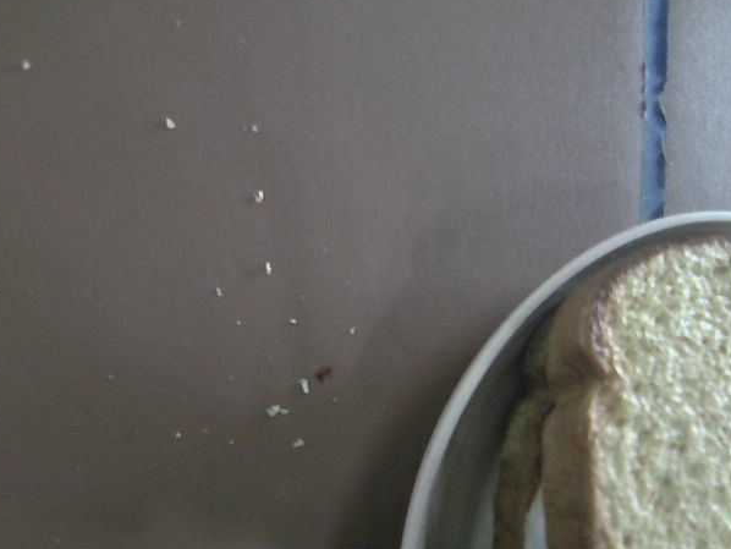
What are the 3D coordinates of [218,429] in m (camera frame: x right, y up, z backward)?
(-0.039, -0.041, -0.149)

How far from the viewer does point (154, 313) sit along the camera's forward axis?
0.145 m

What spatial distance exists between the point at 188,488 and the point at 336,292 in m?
0.064

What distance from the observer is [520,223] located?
17.4 cm

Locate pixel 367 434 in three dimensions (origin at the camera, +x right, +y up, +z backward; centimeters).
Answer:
(0.1, -4.5, -16.0)

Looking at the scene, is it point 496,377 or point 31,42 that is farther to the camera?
point 496,377

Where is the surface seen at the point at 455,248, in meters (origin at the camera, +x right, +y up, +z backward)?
(0.027, 0.008, -0.168)

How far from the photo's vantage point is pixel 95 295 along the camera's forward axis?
14.1 centimetres

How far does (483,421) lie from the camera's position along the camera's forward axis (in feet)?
0.558

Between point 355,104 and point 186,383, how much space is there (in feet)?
0.289

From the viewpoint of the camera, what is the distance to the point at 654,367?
0.415 ft

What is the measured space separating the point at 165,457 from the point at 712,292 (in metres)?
0.141

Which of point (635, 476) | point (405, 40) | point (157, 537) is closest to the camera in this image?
point (635, 476)

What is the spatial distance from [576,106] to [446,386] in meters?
0.098

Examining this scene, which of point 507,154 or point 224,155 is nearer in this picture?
point 224,155

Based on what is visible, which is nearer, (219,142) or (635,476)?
(635,476)

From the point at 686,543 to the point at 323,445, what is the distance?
89 mm

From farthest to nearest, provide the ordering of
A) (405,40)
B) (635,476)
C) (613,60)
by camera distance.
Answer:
(613,60), (405,40), (635,476)

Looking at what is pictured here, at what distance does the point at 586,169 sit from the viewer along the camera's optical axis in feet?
0.595

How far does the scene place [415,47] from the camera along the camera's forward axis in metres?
0.165

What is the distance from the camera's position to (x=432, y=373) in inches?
6.53

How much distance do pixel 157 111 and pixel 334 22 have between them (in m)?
0.054

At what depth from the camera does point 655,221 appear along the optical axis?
0.188 metres
